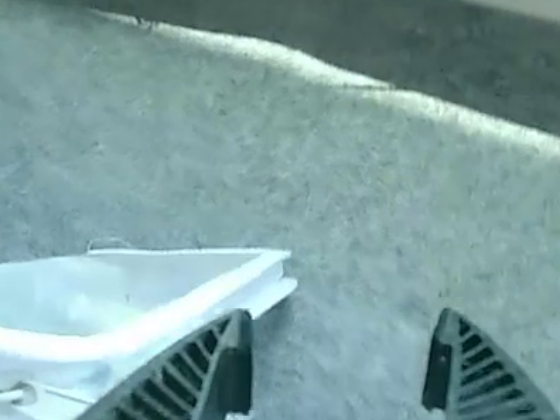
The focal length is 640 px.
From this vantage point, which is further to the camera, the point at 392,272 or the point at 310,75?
the point at 310,75

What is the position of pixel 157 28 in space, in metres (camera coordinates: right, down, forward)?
(-0.092, -0.136, 0.483)

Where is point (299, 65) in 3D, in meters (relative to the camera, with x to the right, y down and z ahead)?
(0.013, -0.098, 0.434)

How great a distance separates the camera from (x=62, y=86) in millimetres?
467

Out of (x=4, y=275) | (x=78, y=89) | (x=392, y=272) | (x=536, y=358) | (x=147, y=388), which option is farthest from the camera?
(x=78, y=89)

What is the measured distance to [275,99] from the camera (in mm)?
419

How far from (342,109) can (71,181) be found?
7.07 inches

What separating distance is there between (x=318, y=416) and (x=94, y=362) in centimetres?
16.7

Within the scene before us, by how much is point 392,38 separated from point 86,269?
0.814ft

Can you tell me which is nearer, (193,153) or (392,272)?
(392,272)

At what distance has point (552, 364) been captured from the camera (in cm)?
29.2

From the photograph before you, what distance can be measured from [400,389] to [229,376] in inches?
7.78

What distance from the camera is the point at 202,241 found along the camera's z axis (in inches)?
14.45

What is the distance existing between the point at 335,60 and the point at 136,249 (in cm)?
18.3

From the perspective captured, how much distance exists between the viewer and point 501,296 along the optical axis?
1.032ft

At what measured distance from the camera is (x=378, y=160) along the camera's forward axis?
37.6 centimetres

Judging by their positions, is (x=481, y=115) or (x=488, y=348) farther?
(x=481, y=115)

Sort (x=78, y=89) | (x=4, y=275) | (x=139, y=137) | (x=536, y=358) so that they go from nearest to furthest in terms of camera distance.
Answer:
1. (x=536, y=358)
2. (x=4, y=275)
3. (x=139, y=137)
4. (x=78, y=89)

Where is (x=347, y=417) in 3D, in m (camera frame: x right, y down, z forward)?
(0.031, 0.097, 0.297)

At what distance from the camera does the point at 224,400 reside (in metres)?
0.118

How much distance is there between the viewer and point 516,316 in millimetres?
308

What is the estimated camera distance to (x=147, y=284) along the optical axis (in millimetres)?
346

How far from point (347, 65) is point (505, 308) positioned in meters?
0.196
